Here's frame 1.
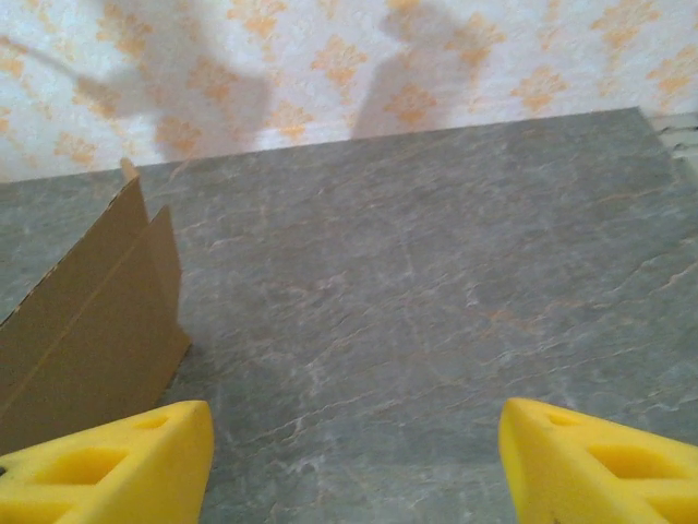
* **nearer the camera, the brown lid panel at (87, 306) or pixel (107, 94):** the brown lid panel at (87, 306)
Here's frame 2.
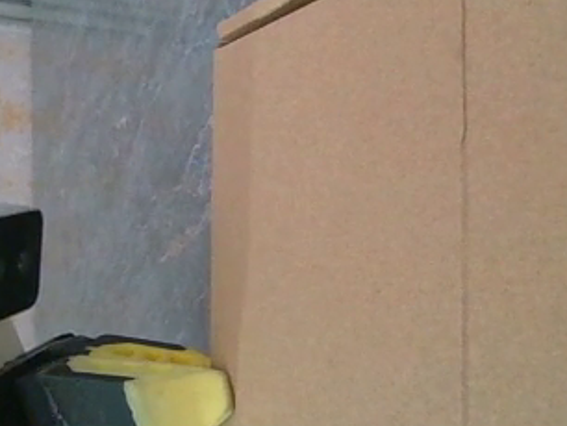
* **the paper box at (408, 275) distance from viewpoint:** 17.8 cm
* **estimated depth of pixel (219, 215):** 27.1 cm
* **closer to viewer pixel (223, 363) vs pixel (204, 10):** pixel (223, 363)
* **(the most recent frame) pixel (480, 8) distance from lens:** 15.5 cm
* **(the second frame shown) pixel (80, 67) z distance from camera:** 59.4 cm
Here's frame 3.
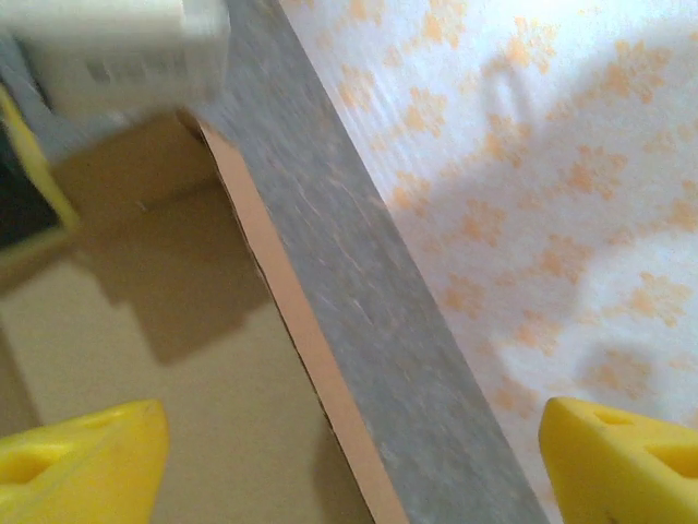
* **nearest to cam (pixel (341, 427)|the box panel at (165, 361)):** pixel (341, 427)
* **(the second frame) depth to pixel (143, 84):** 46.3 cm
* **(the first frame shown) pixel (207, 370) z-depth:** 35.6 cm
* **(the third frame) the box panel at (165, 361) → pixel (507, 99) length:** 41.1 cm
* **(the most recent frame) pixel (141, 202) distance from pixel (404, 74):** 38.9 cm
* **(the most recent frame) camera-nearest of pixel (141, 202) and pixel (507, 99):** pixel (141, 202)
